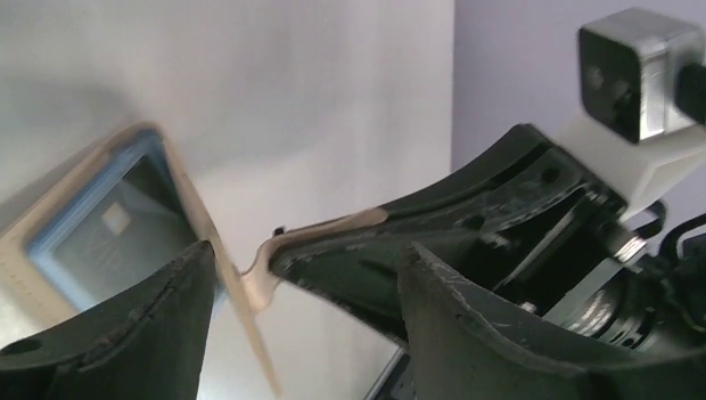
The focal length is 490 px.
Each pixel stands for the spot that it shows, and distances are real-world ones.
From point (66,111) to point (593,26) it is 8.1 in.
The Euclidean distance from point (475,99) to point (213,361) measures 19.9 in.
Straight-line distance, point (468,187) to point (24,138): 6.6 in.
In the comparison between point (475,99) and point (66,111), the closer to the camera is point (66,111).
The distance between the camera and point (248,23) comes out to 9.9 in.
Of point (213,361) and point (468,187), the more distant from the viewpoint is point (213,361).
